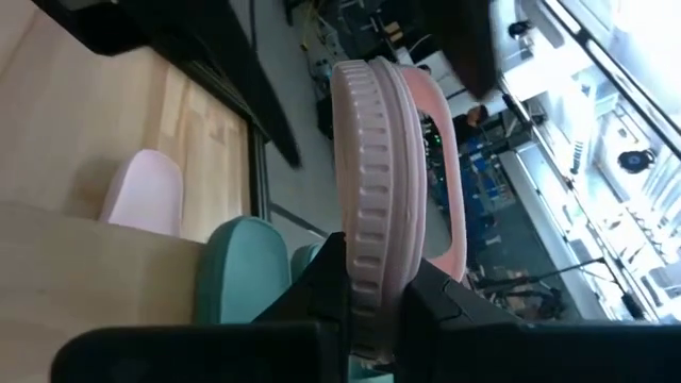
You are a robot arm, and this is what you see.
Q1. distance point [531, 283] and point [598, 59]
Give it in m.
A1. 2.46 metres

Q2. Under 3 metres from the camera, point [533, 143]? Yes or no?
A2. no

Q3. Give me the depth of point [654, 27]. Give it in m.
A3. 3.06 metres

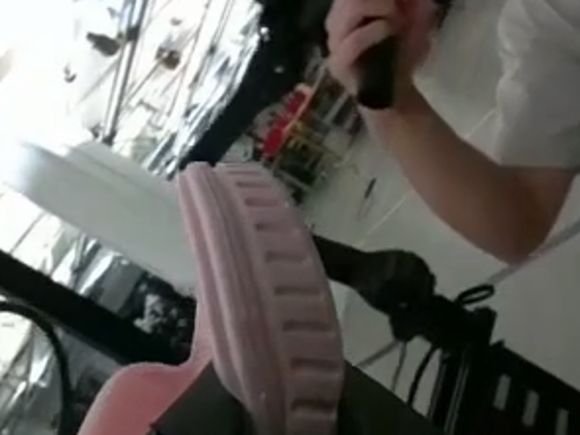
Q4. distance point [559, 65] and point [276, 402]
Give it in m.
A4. 0.70 metres

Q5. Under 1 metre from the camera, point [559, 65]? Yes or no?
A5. yes

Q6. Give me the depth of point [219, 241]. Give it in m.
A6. 0.10 metres

